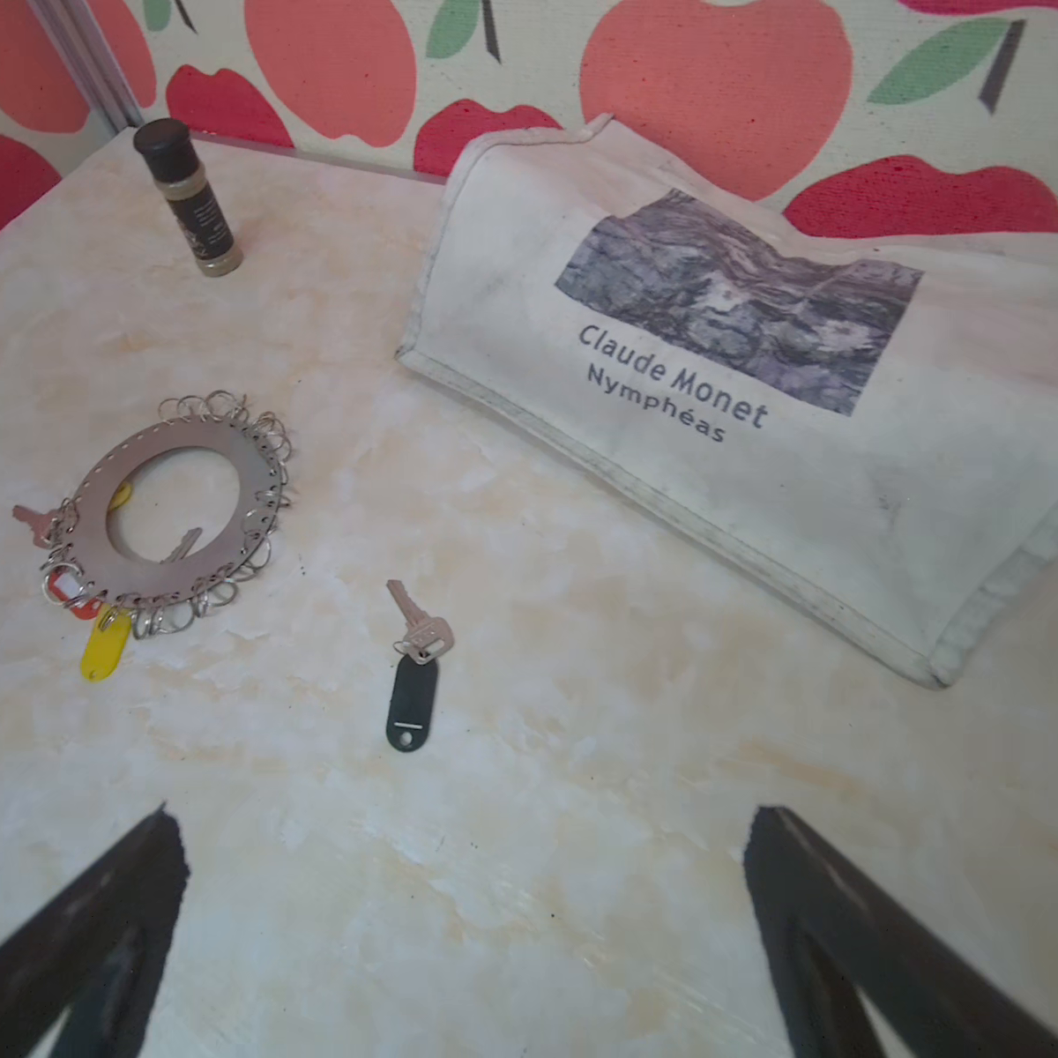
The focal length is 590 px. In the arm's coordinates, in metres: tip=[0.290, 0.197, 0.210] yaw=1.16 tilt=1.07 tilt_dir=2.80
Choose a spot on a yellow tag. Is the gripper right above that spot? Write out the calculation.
Yellow tag: at (106, 644)
Spot straight below the gripper: (520, 899)
Error right in the image ≈ -0.236 m
Error up in the image ≈ 0.123 m
Image right, in the arm's axes = (cos(yaw), sin(yaw)) = (cos(1.16), sin(1.16)) = (0.399, 0.917)
Image up, in the arm's axes = (-sin(yaw), cos(yaw)) = (-0.917, 0.399)
Move = error right · image right + error up · image up = -0.236 · (0.399, 0.917) + 0.123 · (-0.917, 0.399) = (-0.207, -0.167) m
Goal = tip + move = (0.290, 0.197) + (-0.207, -0.167) = (0.083, 0.030) m
Length of the move = √((-0.207)² + (-0.167)²) = 0.266 m
Lined up (within 0.02 m)? 0.266 ≥ 0.02, so no
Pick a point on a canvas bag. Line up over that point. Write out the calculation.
Canvas bag: at (870, 409)
Spot straight below the gripper: (520, 899)
Error right in the image ≈ 0.173 m
Error up in the image ≈ 0.170 m
Image right, in the arm's axes = (cos(yaw), sin(yaw)) = (cos(1.16), sin(1.16)) = (0.399, 0.917)
Image up, in the arm's axes = (-sin(yaw), cos(yaw)) = (-0.917, 0.399)
Move = error right · image right + error up · image up = 0.173 · (0.399, 0.917) + 0.170 · (-0.917, 0.399) = (-0.087, 0.226) m
Goal = tip + move = (0.290, 0.197) + (-0.087, 0.226) = (0.203, 0.423) m
Length of the move = √((-0.087)² + 0.226²) = 0.242 m
Lined up to begin with (within 0.02 m)? 0.242 ≥ 0.02, so no
